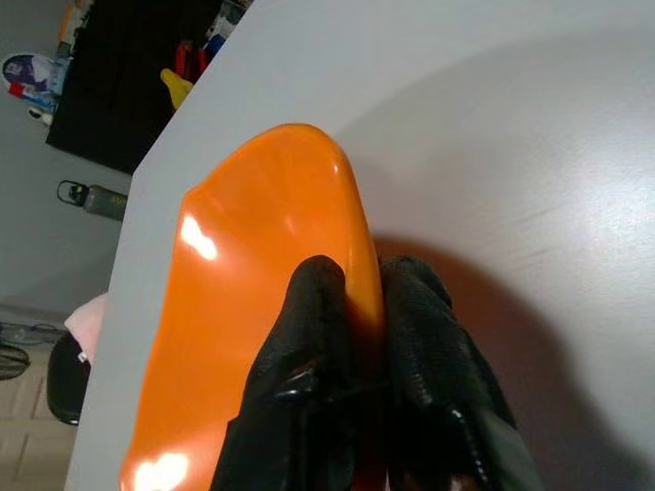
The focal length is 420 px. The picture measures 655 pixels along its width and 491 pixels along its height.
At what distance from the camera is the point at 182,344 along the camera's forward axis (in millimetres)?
219

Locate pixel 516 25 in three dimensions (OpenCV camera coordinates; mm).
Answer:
(67, -78, 148)

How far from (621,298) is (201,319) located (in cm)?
18.3

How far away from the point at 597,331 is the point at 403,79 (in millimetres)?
139

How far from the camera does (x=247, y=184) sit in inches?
6.80

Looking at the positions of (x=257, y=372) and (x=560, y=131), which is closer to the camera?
(x=257, y=372)

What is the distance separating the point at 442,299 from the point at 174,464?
0.17 m

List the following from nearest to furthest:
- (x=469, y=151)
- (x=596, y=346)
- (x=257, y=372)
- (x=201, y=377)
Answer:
1. (x=257, y=372)
2. (x=596, y=346)
3. (x=469, y=151)
4. (x=201, y=377)

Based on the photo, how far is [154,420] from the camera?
0.21m

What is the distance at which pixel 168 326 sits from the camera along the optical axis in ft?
0.73

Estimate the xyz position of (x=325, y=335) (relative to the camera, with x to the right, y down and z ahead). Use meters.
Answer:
(0.000, 0.015, 0.066)

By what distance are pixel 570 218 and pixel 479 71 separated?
0.07 m

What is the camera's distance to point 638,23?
0.12 meters

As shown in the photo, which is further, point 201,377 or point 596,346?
point 201,377

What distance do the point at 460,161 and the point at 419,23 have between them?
85mm

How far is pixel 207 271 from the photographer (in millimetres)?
216

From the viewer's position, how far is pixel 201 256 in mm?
215

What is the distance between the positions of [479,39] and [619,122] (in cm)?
7.2

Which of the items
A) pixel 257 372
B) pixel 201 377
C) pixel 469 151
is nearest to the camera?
pixel 257 372

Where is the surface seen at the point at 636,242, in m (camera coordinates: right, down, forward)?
(0.076, 0.000, 0.102)

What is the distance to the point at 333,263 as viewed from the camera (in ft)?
0.28

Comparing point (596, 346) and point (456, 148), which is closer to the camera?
point (596, 346)

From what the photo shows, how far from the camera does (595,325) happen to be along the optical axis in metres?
0.10
